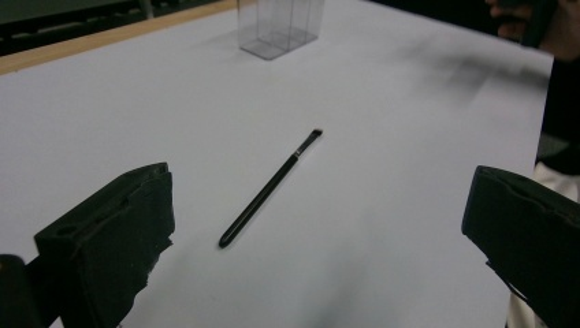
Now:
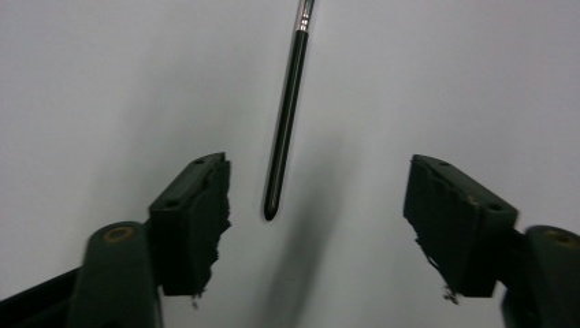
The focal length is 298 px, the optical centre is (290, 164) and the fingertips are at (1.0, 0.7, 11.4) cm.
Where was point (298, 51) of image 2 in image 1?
[287, 165]
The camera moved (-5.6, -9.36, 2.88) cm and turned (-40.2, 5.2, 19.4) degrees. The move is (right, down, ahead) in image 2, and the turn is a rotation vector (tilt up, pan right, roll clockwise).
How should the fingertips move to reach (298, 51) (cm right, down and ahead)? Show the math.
In image 1: (287, 165)
Lens distortion: small
With the camera's turn undone = (287, 165) rotated by (40.2, -5.2, -19.4) degrees = (211, -74)
Shift in y = -74 - 51 = -125 px
Pixels from centre = -74 - 164 = -238 px
Depth = (focal length · move down - pixels from centre · move ahead) / shift = (298 · (-9.36) - (-238) · 2.88) / (-125) = (-2789.28 - (-685.44)) / (-125) = -2103.84 / (-125) = 16.8 cm
Right of the camera = (x - centre x) · depth / focal length = (298 - 290) · 16.8 / 298 = 0.5 cm
Down from the camera = (y - centre y) · depth / focal length = (51 - 164) · 16.8 / 298 = -6.4 cm
From the fingertips = (right, down, depth) - fingertips = (0.5, -6.4, 16.8) - (1.0, 0.7, 11.4) = (-0.5, -7.1, 5.4) cm
If I closed now, would that point be between the fingertips? no
